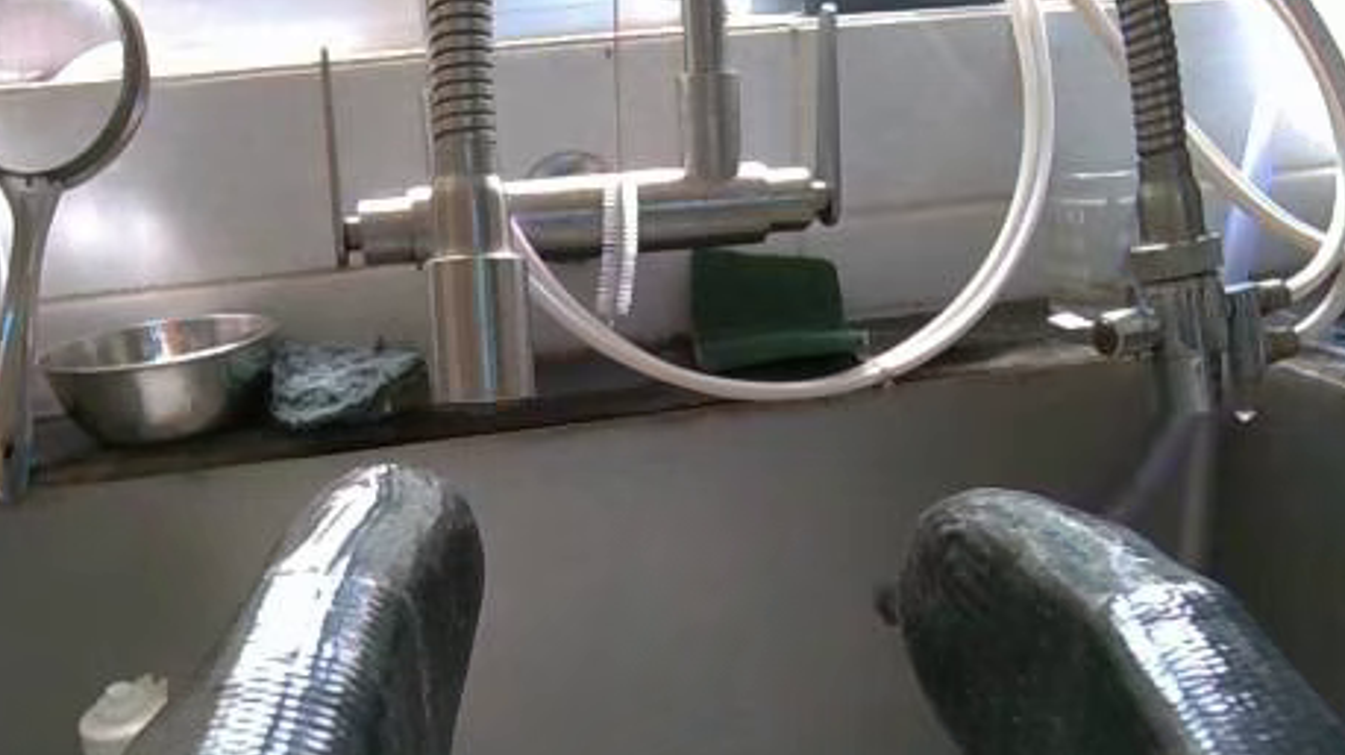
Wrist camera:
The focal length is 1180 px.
the metal utensil located at 154,383 depth value: 16.5 inches
width across the metal utensil located at 154,383: 2.9 inches
